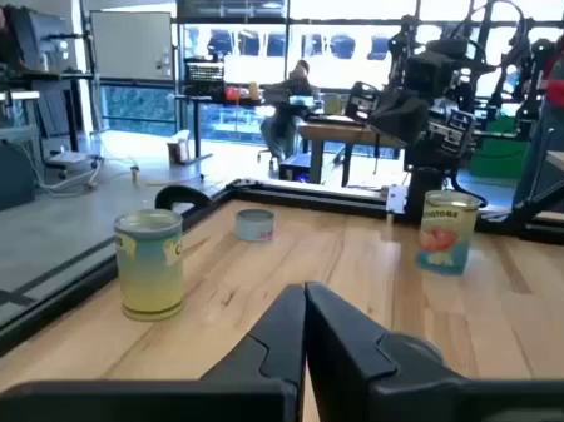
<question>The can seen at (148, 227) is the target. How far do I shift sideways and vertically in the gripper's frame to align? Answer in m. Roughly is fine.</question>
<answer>It's 0.12 metres to the left and 0.08 metres down in the gripper's frame.</answer>
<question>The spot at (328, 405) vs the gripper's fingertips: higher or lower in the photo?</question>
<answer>In the photo, the spot at (328, 405) appears lower than the gripper's fingertips.</answer>
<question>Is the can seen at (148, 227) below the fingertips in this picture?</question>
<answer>No.</answer>
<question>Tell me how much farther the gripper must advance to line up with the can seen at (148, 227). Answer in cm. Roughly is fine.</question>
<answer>Still 28 centimetres.</answer>
